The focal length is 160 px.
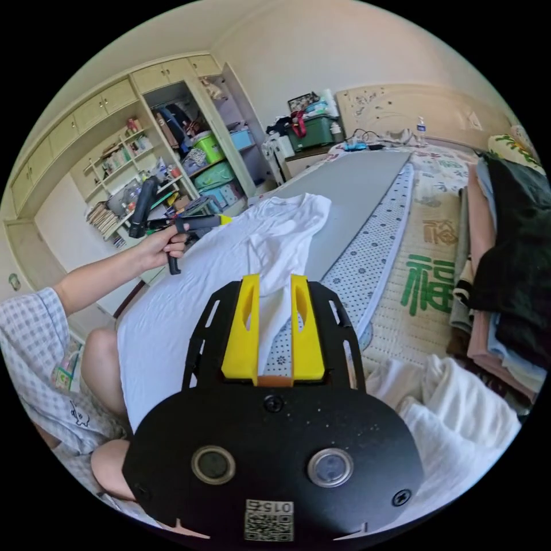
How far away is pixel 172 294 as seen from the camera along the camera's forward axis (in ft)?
1.895

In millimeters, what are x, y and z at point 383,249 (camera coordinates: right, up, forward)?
(252, 76, 335)

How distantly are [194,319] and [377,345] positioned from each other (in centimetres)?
44.3

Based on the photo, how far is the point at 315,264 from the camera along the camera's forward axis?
0.387 m

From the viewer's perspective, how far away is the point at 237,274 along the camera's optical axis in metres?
0.479

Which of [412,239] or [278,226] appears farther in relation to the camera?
[278,226]

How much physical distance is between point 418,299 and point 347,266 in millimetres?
169

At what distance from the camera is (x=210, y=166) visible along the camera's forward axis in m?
2.579

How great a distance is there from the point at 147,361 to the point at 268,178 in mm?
4174

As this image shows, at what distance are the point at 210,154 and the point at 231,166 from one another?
0.504m

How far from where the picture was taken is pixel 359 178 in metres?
0.675

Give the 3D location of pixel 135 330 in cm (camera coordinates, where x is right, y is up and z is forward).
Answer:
(-61.5, -21.4, 52.9)

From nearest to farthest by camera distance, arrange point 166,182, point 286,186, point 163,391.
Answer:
point 163,391
point 286,186
point 166,182

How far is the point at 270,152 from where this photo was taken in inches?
87.07

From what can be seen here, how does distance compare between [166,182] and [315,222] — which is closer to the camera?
[315,222]

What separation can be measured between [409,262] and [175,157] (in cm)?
337.7

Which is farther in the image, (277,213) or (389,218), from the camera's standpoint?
(277,213)

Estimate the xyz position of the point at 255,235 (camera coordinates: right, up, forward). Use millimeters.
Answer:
(-84, 175, 608)

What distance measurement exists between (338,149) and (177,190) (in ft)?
8.821

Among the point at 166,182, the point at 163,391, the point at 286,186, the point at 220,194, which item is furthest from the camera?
the point at 220,194

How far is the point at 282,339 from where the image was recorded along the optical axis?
29.1cm

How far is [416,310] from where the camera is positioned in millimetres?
226

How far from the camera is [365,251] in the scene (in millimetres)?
353
